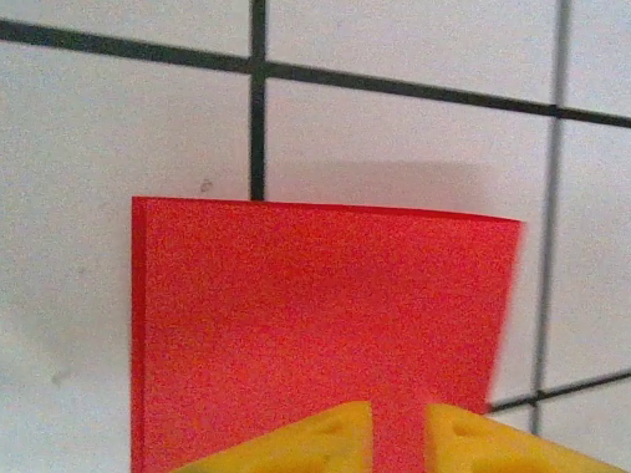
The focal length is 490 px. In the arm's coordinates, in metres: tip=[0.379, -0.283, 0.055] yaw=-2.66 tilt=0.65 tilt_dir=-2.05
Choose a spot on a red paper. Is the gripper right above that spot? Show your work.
Red paper: at (276, 313)
Going straight down, the gripper lands at: (317, 365)
Offset right in the picture: about -0.010 m
Offset up in the picture: about 0.015 m
Picture right, in the arm's axes = (cos(yaw), sin(yaw)) = (cos(-2.66), sin(-2.66)) = (-0.886, -0.463)
Picture up, in the arm's axes = (-sin(yaw), cos(yaw)) = (0.463, -0.886)
Move = offset right * picture right + offset up * picture up = -0.010 * (-0.886, -0.463) + 0.015 * (0.463, -0.886) = (0.016, -0.009) m
Target = tip + move = (0.379, -0.283) + (0.016, -0.009) = (0.395, -0.292) m
Distance to move = sqrt(0.016^2 + (-0.009)^2) = 0.018 m
Lined up (within 0.02 m)? 0.018 < 0.02, so yes
